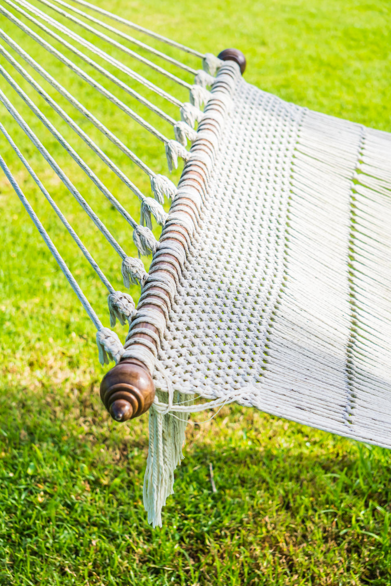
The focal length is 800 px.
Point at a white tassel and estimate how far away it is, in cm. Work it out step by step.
Location: (163, 458)
Edges: (152, 525), (176, 394)
Apparent size = √((176 - 152)² + (525 - 394)²) = 133 px
Real size ≈ 20.8 cm
Distance from the camera = focal length × real size / apparent size = 800 × 20.8 / 133 = 125.1 cm
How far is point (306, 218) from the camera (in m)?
1.57
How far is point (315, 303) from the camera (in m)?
1.43
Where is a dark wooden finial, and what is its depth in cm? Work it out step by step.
Location: (127, 390)
Edges: (119, 420), (135, 359)
Apparent size = √((135 - 119)² + (420 - 359)²) = 63 px
Real size ≈ 8.7 cm
Distance from the camera = focal length × real size / apparent size = 800 × 8.7 / 63 = 110.5 cm
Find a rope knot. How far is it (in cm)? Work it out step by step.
Location: (121, 307)
Edges: (119, 291), (122, 325)
Apparent size = √((122 - 119)² + (325 - 291)²) = 34 px
Real size ≈ 5.3 cm
Distance from the camera = focal length × real size / apparent size = 800 × 5.3 / 34 = 124.7 cm
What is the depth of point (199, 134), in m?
1.53
